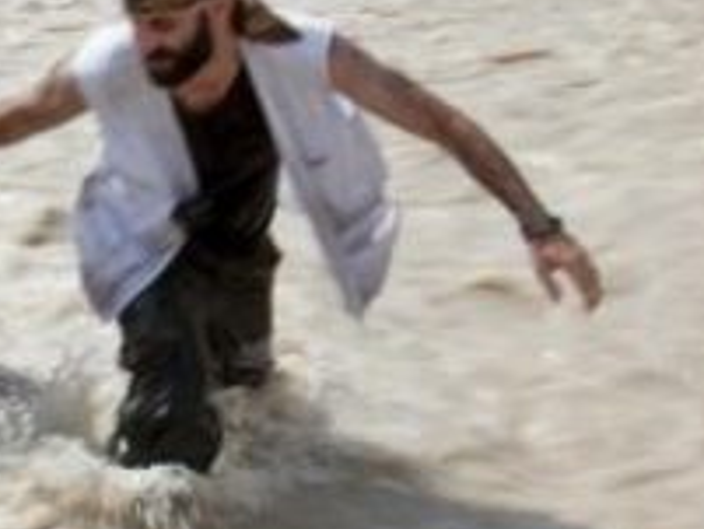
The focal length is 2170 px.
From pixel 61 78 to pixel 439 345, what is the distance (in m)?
1.88

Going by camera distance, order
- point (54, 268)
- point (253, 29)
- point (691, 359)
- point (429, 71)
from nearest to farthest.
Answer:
1. point (253, 29)
2. point (691, 359)
3. point (54, 268)
4. point (429, 71)

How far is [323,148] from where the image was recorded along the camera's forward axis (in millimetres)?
3929

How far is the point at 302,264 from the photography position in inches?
250

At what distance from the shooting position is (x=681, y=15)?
10.8 m

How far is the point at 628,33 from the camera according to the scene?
407 inches

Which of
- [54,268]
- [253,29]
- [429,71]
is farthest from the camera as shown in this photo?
[429,71]

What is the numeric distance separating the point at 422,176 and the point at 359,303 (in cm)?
338

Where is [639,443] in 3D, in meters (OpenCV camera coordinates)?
(0.62, 0.39, 4.73)

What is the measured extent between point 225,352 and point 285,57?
769 millimetres

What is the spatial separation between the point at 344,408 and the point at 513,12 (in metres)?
6.59

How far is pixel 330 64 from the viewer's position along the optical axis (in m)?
3.85

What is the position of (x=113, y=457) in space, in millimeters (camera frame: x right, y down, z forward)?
(-469, 379, 4245)

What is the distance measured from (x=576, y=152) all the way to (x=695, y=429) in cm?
310

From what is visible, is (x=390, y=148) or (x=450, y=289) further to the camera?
(x=390, y=148)

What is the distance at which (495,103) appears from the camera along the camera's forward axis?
348 inches

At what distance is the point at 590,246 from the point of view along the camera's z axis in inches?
254

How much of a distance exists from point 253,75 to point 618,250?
2.73 meters

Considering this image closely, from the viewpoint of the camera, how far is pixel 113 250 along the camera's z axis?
4.00 m

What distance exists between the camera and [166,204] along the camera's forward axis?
13.0 feet

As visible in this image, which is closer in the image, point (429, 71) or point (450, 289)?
point (450, 289)

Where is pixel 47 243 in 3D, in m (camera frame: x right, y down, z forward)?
(-0.94, -0.07, 6.63)

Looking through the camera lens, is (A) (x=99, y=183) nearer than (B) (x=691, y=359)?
Yes
